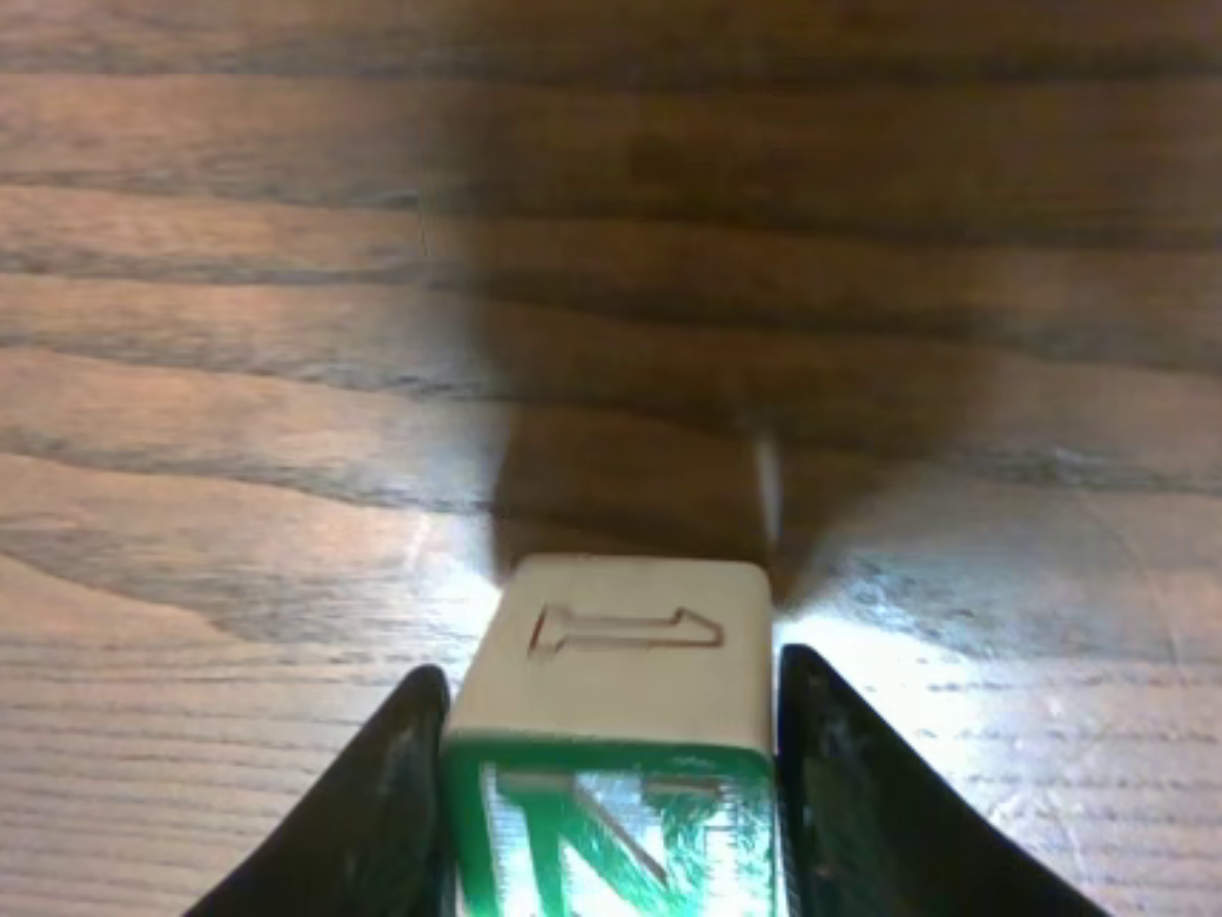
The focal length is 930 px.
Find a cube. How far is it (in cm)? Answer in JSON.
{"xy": [611, 793], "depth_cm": 8.0}
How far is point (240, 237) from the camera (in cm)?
10.2
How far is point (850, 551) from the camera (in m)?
0.102
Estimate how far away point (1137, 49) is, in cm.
8.2
